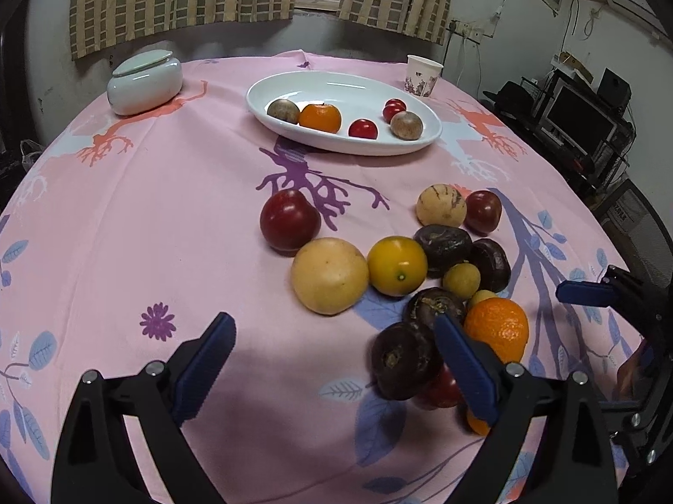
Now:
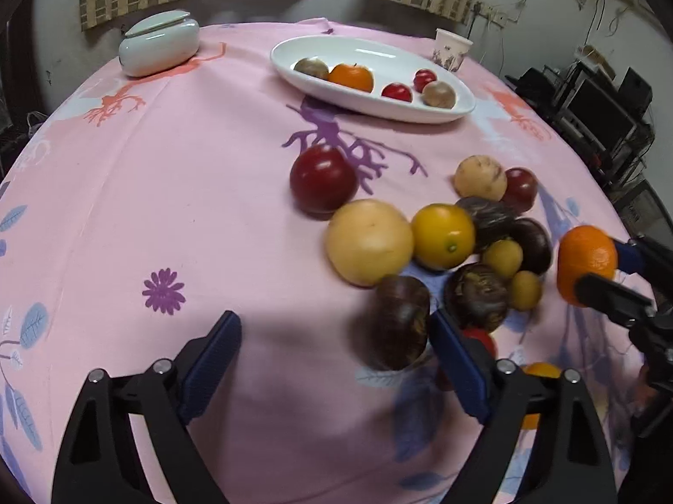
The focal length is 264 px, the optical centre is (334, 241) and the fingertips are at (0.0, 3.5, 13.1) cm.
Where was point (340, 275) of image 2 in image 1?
[304, 305]
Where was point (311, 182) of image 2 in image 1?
[278, 224]
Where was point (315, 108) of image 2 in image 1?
[287, 149]
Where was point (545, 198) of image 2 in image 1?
[514, 215]
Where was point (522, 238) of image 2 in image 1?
[480, 260]
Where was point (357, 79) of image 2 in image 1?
[325, 119]
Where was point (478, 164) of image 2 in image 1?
[436, 194]
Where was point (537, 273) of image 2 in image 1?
[495, 291]
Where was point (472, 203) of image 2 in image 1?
[430, 232]
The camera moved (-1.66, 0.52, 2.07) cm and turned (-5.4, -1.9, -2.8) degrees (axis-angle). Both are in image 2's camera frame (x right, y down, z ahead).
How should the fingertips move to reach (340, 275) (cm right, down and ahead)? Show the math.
Match in image 1: (304, 305)
Lens distortion: small
Without the rotation = (304, 305) rotated by (5.4, 1.9, 2.8) degrees = (311, 278)
Shift in x = 311 - 340 = -29 px
Pixels from centre = 311 - 334 = -23 px
Depth = (focal length * move right - pixels from centre * move ahead) / shift = (264 * (-1.66) - (-23) * 2.07) / (-29) = (-438.24 - (-47.61)) / (-29) = -390.63 / (-29) = 13.5 cm
Right of the camera = (x - centre x) * depth / focal length = (340 - 334) * 13.5 / 264 = 0.3 cm
Down from the camera = (y - centre y) * depth / focal length = (275 - 241) * 13.5 / 264 = 1.7 cm
Offset = (right, down, depth) - fingertips = (0.3, 1.7, 13.5) - (0.0, 3.5, 13.1) = (0.3, -1.8, 0.4) cm
Between the fingers? maybe
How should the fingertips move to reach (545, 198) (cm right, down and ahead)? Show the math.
Match in image 1: (514, 215)
Lens distortion: too large to triangulate
Depth ≈ 22.1 cm
Right of the camera ≈ 23.6 cm
Down from the camera ≈ -4.8 cm
Offset = (right, down, depth) - fingertips = (23.6, -4.8, 22.1) - (0.0, 3.5, 13.1) = (23.6, -8.3, 9.0) cm
Between the fingers? no
